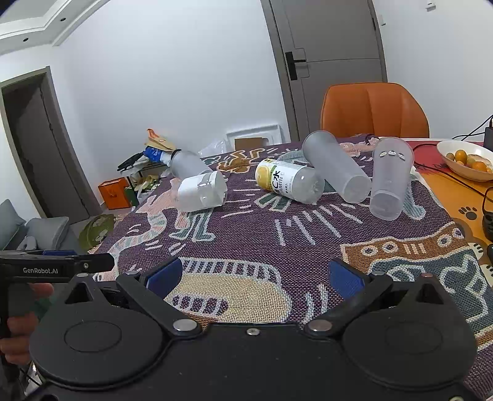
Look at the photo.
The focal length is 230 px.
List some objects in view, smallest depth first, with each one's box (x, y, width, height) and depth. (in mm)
patterned woven tablecloth: [97, 135, 396, 261], 313 mm
frosted plastic cup: [369, 137, 45, 84], 324 mm
frosted plastic cup: [176, 171, 51, 41], 414 mm
frosted plastic cup: [302, 131, 70, 72], 432 mm
frosted plastic cup: [170, 150, 43, 31], 550 mm
orange leather chair: [320, 83, 109, 55], 786 mm
gray door: [270, 0, 116, 141], 1367 mm
brown cardboard box: [235, 137, 31, 13], 1880 mm
orange storage box: [98, 177, 33, 33], 2254 mm

